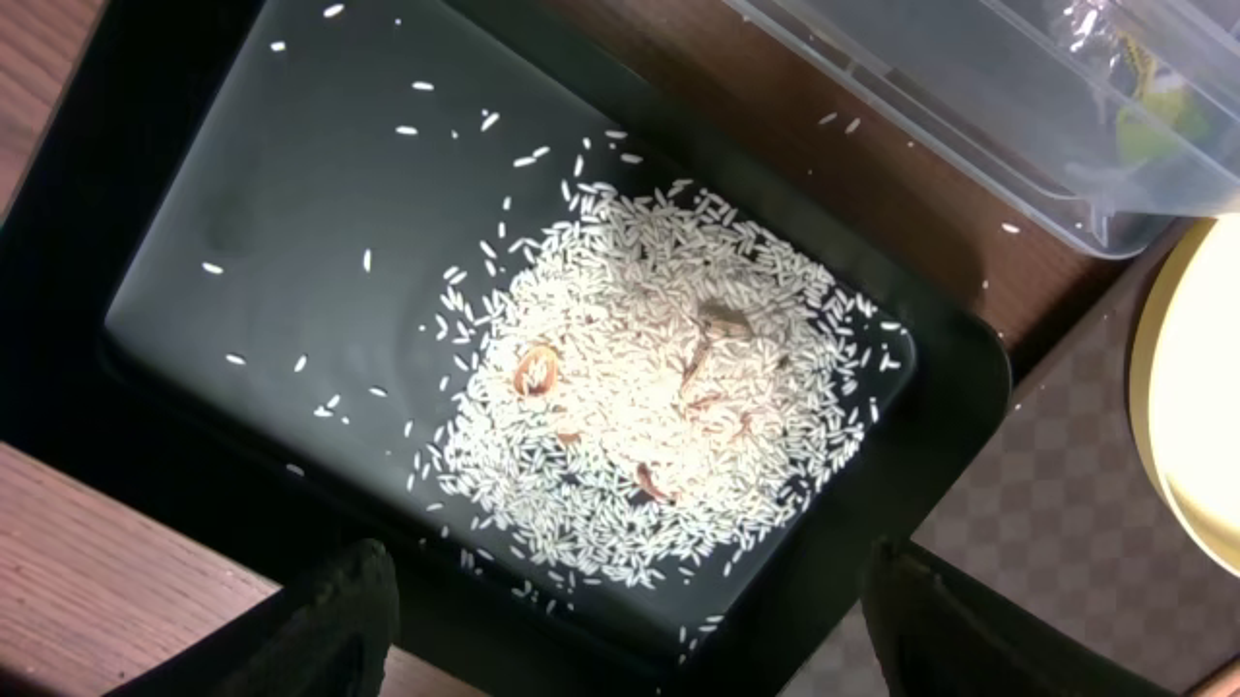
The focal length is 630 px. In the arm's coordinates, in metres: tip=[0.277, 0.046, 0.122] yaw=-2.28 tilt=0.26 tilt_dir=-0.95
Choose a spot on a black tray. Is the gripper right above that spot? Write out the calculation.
Black tray: at (299, 173)
Going straight down, the gripper lands at: (599, 374)
Gap right in the picture: about -0.097 m
Gap up in the picture: about 0.067 m
Picture right, in the arm's axes = (cos(yaw), sin(yaw)) = (cos(-2.28), sin(-2.28)) = (-0.651, -0.759)
Picture up, in the arm's axes = (-sin(yaw), cos(yaw)) = (0.759, -0.651)
Move = gap right * picture right + gap up * picture up = -0.097 * (-0.651, -0.759) + 0.067 * (0.759, -0.651) = (0.114, 0.030) m
Goal = tip + move = (0.277, 0.046) + (0.114, 0.030) = (0.391, 0.076) m
Distance to move = sqrt(0.114^2 + 0.030^2) = 0.118 m
Lined up (within 0.02 m)? 0.118 >= 0.02, so no
